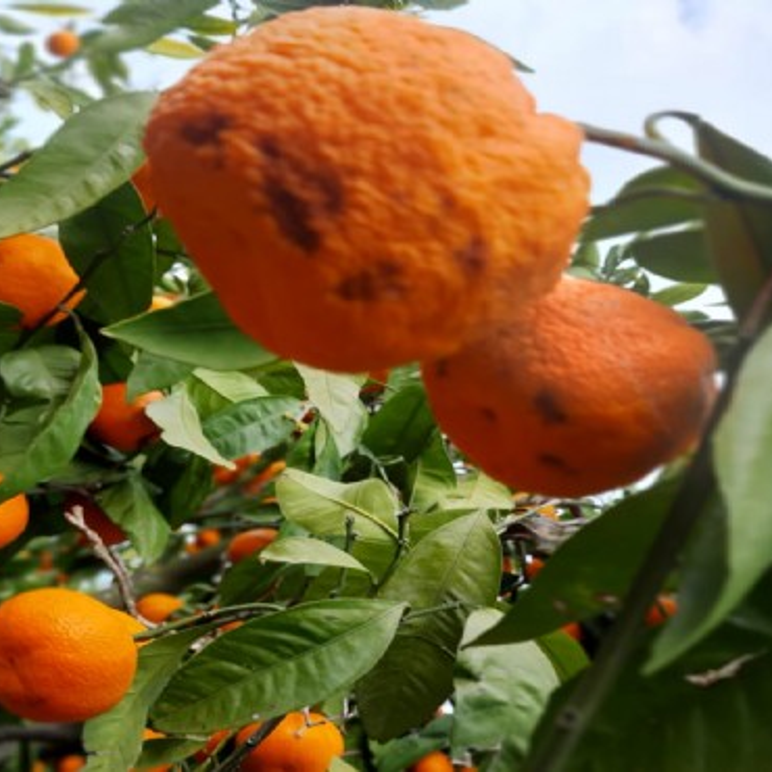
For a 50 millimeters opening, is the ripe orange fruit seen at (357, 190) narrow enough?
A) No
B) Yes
A
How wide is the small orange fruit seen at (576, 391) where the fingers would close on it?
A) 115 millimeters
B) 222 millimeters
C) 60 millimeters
C
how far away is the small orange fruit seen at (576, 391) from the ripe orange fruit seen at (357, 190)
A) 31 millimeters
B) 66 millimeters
B
